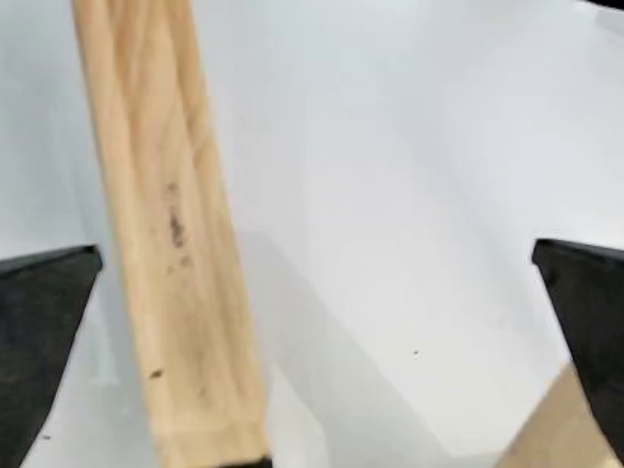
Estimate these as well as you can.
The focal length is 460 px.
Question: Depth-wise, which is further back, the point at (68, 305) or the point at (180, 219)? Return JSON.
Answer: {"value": "point at (180, 219)"}

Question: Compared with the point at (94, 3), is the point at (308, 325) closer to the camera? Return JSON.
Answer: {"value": false}

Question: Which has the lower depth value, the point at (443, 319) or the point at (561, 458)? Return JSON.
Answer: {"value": "point at (561, 458)"}

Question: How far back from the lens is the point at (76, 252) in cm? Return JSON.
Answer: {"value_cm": 8.7}

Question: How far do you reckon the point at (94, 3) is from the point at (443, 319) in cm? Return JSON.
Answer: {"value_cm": 21.0}

